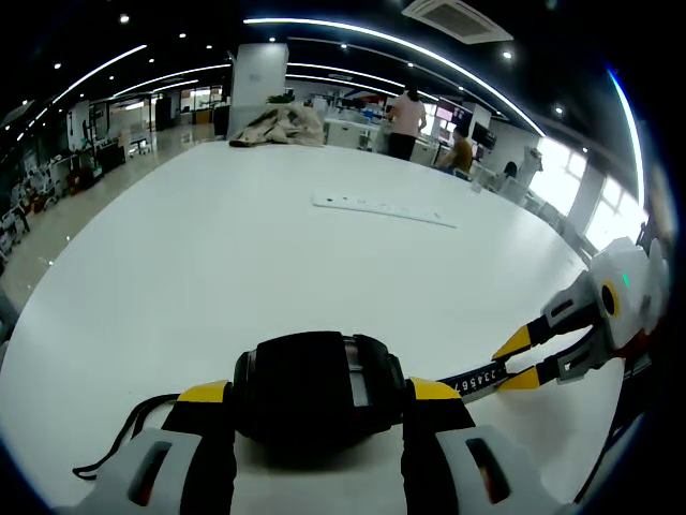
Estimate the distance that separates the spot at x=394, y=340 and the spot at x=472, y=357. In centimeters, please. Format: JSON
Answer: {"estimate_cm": 9.0}
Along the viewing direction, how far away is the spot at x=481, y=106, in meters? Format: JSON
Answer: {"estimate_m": 4.143}
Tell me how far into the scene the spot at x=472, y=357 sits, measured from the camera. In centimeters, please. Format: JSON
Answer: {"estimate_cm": 18.6}
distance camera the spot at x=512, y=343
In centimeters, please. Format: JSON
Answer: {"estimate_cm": 15.7}
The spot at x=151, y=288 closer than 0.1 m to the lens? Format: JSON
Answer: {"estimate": false}
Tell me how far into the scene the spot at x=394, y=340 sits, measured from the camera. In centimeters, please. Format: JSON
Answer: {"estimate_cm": 19.3}
